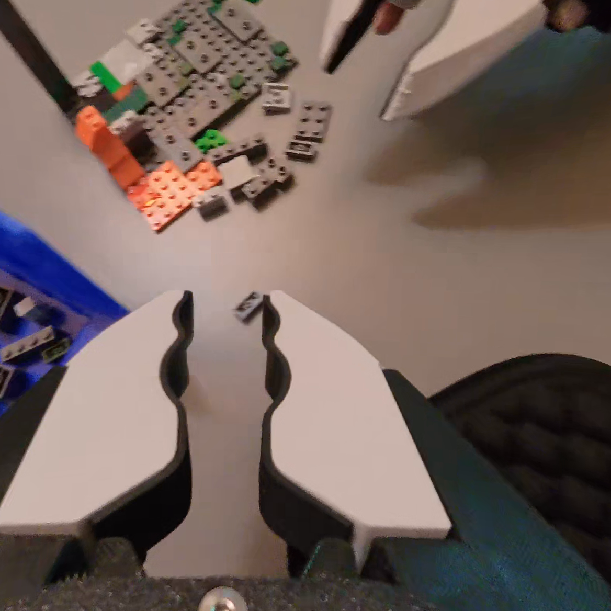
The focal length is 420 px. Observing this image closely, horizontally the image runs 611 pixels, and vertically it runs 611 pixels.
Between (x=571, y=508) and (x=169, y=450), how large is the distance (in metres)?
0.159

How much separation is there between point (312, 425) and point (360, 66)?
0.781 feet

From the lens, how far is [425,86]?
174 millimetres

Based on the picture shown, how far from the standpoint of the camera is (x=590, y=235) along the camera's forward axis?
0.722ft

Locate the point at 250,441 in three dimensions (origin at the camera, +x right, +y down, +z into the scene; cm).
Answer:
(-2.8, 6.5, 19.4)

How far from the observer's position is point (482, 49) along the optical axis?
0.165m

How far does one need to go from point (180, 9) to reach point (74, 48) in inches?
3.11

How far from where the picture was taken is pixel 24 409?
7.2 cm

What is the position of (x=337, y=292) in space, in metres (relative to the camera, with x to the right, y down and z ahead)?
(0.012, -0.005, 0.216)

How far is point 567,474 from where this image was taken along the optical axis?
0.171 m

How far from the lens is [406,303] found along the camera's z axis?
0.213 metres

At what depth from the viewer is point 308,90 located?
0.834 feet

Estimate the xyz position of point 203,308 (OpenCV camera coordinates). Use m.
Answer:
(-0.056, 0.002, 0.215)

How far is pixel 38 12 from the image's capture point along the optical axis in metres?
0.290

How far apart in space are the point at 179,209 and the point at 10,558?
0.204m

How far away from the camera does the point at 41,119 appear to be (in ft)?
0.852
